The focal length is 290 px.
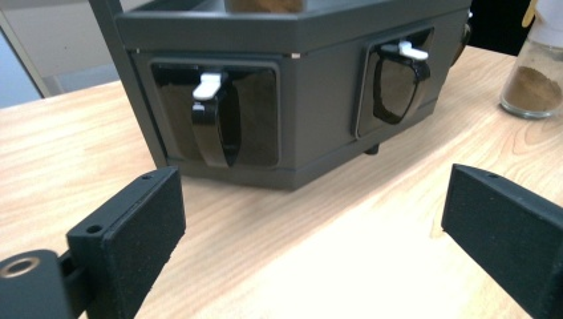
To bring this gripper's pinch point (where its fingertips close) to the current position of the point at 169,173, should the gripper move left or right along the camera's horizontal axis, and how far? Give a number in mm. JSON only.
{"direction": "left", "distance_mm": 43}

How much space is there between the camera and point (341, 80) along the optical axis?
0.200 meters

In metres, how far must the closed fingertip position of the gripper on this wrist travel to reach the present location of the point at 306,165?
0.112

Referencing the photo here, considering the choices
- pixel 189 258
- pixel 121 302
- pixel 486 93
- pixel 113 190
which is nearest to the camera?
pixel 121 302

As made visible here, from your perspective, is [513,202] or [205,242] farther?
[205,242]

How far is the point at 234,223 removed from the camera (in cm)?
21.3

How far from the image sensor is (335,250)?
0.196m

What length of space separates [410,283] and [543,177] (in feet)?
0.554

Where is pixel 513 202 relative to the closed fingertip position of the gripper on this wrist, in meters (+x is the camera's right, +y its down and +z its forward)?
(0.048, 0.003, -0.042)

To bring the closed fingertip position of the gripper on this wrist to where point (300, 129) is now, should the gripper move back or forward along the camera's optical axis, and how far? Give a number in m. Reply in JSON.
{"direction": "forward", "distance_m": 0.084}

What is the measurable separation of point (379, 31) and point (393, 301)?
0.573 ft

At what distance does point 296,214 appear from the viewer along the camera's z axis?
0.719 feet

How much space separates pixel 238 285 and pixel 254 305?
16mm

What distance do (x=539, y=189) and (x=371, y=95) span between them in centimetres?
15.8

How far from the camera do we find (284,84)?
17.5 cm

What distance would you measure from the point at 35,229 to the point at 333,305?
22.4cm

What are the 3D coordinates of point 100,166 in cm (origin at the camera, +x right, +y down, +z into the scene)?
(-17.5, 0.7, 27.6)

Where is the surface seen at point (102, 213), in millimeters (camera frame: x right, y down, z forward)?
(-41, 12, 66)

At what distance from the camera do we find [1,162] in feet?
0.934

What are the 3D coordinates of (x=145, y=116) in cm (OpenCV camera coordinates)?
(-9.6, -3.1, 20.2)

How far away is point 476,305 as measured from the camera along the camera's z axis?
0.165 metres

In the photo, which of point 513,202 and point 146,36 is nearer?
point 513,202

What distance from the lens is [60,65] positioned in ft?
4.164

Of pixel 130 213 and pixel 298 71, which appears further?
pixel 298 71

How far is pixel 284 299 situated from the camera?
17.0cm

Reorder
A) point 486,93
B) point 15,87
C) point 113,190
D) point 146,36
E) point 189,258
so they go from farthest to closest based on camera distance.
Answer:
point 15,87, point 486,93, point 113,190, point 189,258, point 146,36

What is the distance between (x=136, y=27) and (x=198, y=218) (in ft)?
0.437
